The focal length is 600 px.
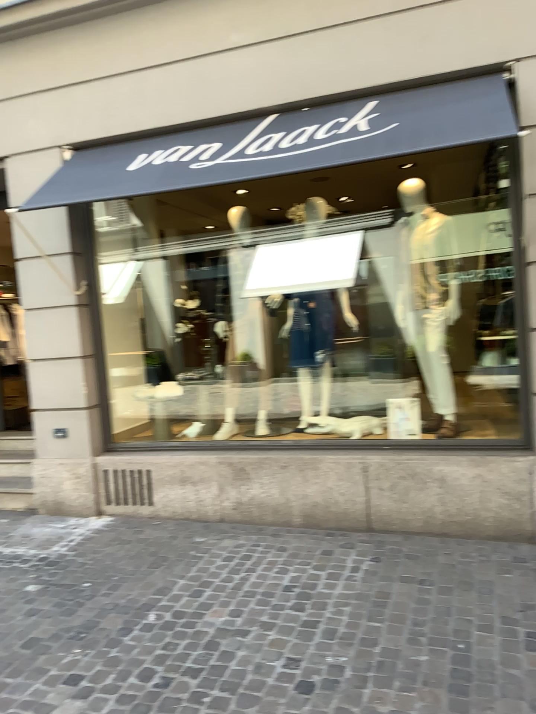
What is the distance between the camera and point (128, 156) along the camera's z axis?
13.7ft

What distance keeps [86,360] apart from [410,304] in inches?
100

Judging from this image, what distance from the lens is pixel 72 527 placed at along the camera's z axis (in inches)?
176

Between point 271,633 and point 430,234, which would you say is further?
point 430,234

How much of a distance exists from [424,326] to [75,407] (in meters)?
2.77

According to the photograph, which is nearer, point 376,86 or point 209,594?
point 209,594

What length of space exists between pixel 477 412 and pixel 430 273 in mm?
1190

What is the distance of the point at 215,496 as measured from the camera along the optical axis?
444 centimetres

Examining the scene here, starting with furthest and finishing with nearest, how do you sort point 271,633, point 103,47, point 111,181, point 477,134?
1. point 103,47
2. point 111,181
3. point 477,134
4. point 271,633

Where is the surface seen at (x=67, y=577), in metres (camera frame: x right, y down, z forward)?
(-1.23, 1.36, 3.65)

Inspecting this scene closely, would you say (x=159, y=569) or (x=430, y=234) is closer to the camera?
(x=159, y=569)

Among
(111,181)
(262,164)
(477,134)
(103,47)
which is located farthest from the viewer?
(103,47)

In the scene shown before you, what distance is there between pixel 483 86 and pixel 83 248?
9.98 feet

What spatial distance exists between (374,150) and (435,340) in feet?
5.10

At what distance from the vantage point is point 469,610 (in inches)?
118

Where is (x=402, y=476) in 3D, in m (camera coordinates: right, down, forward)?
(0.90, 0.82, 4.03)

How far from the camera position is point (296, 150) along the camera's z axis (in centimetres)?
360

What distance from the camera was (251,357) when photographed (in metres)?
4.94

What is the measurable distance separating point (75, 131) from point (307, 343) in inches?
93.9

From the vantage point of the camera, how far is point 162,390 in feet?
16.1

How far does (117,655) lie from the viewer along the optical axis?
2.81 m

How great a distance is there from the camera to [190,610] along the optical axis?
3162 millimetres

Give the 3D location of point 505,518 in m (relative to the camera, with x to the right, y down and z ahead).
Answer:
(1.51, 1.05, 3.83)
